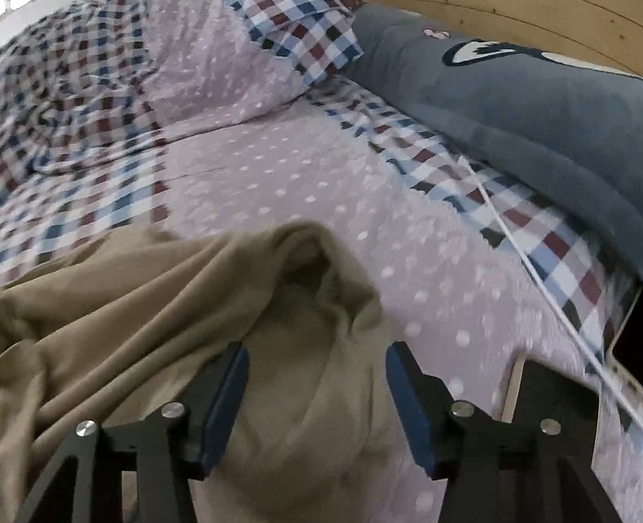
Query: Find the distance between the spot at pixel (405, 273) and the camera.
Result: Approx. 0.222 metres
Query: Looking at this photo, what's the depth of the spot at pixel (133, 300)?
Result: Approx. 0.149 metres
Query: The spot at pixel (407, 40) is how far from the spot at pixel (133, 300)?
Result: Approx. 0.622 metres
